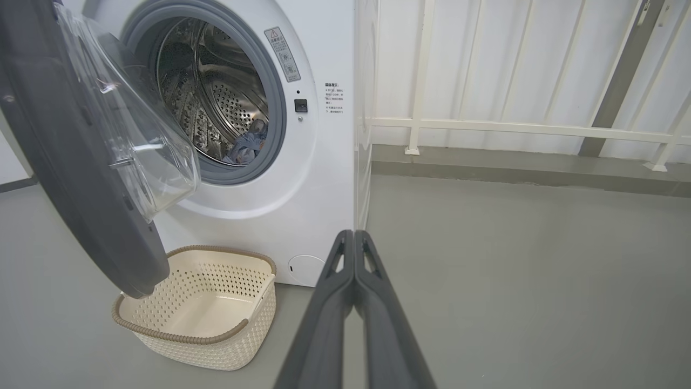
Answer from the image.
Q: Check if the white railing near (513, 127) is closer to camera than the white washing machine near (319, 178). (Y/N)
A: N
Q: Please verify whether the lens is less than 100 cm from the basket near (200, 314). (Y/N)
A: Y
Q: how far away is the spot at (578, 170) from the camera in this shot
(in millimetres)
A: Depth: 1082 mm.
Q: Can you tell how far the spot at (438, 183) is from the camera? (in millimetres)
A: 1158 mm or so.
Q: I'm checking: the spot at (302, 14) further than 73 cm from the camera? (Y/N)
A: N
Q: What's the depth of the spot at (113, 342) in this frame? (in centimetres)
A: 53.5 cm or so.
